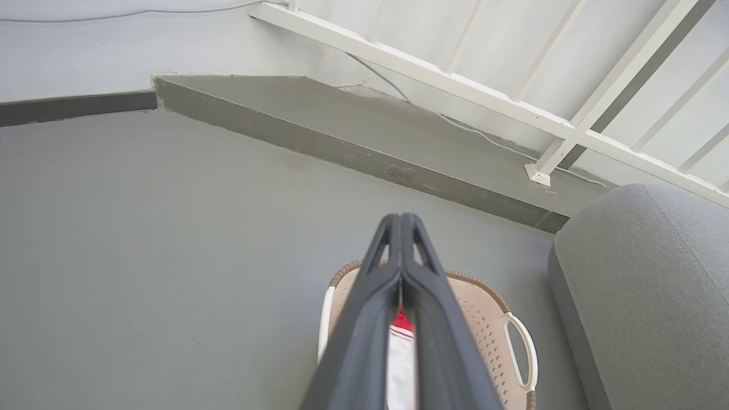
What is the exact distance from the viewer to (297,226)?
0.65m

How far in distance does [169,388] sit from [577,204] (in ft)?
3.34

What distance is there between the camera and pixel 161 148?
0.68 m

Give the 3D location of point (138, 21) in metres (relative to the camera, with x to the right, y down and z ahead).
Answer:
(-0.418, -0.338, 0.619)

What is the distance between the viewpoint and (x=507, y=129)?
105.1 centimetres

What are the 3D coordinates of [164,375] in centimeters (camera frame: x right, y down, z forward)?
(-25.7, 21.9, 43.1)

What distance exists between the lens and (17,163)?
0.57 metres

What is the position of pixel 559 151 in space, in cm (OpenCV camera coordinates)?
(52.9, -14.7, 86.1)

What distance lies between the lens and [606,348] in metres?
0.49

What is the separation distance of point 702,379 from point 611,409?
0.14 metres

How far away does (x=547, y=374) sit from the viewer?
0.58 meters

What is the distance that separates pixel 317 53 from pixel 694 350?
967 mm

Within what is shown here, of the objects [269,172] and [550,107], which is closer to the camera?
[269,172]

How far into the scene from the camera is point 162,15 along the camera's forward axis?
0.63 meters

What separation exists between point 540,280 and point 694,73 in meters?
0.76

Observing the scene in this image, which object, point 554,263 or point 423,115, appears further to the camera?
point 423,115

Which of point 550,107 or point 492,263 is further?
point 550,107

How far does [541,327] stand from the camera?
0.65 meters

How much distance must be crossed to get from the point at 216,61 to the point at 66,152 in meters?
0.34

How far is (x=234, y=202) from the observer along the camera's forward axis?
64.9cm

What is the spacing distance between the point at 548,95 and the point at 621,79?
0.943 feet
